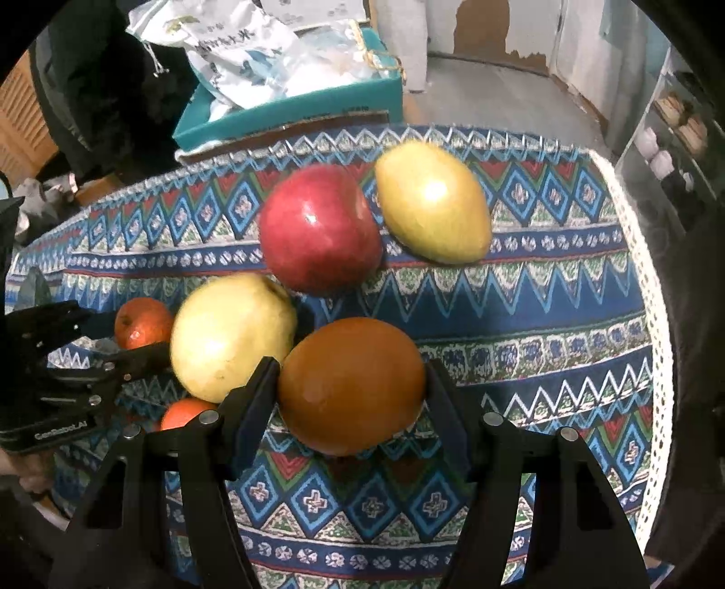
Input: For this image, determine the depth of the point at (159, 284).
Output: roughly 20.0 centimetres
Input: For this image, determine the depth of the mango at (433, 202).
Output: roughly 13.2 centimetres
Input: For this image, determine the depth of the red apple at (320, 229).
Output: roughly 12.4 centimetres
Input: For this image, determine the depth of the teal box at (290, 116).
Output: roughly 31.9 centimetres
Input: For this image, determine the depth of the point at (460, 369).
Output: roughly 15.0 centimetres
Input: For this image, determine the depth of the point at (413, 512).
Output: roughly 12.0 centimetres
